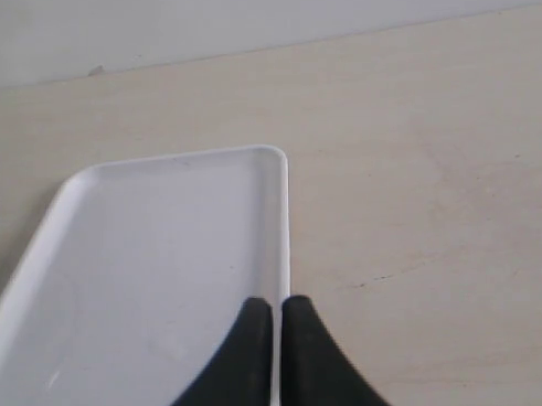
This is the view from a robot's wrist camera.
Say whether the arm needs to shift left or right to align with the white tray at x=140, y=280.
For the white tray at x=140, y=280, it's left.

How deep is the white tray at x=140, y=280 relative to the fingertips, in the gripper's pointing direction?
I'd say 241 millimeters.

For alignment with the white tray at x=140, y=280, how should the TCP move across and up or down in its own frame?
Go 96 millimeters left and 122 millimeters down.

